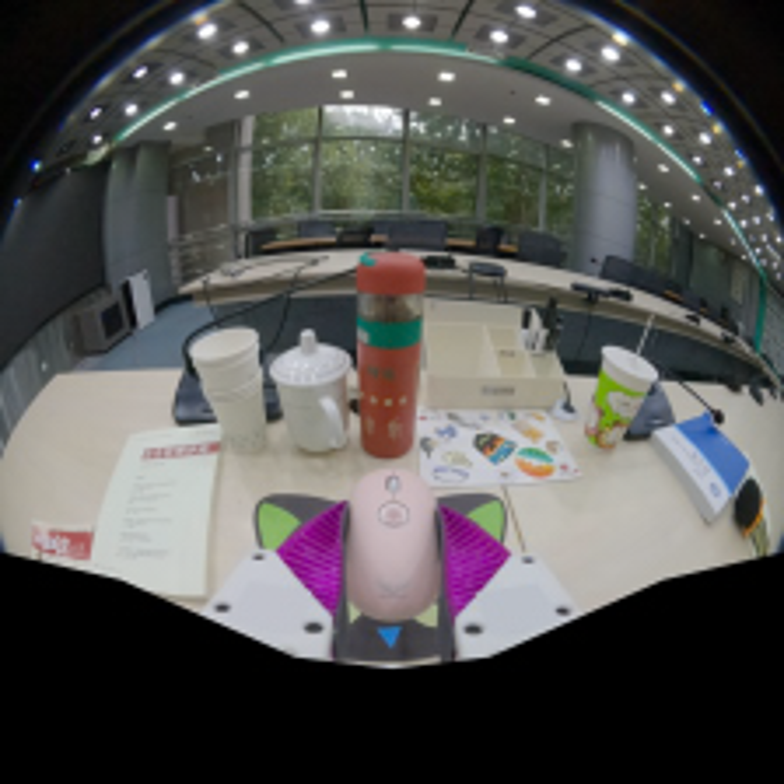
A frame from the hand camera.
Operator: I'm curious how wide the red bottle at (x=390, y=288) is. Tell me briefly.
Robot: Approximately 5.7 cm.
